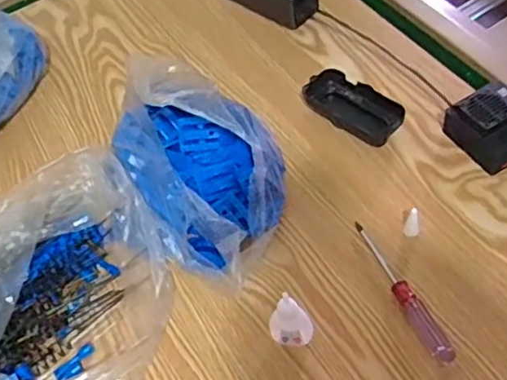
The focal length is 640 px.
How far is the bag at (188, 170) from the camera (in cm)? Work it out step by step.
Edges: (130, 63), (243, 264)
Physical size parallel to the image plane ≈ 21.5 cm
Apparent size = √((243 − 130)² + (264 − 63)²) = 231 px
Depth = focal length × physical size ÷ apparent size = 640 × 21.5 ÷ 231 = 59.6 cm
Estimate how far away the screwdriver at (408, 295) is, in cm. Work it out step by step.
Edges: (355, 226), (452, 362)
Physical size parallel to the image plane ≈ 14.7 cm
Apparent size = √((452 − 355)² + (362 − 226)²) = 167 px
Depth = focal length × physical size ÷ apparent size = 640 × 14.7 ÷ 167 = 56.3 cm
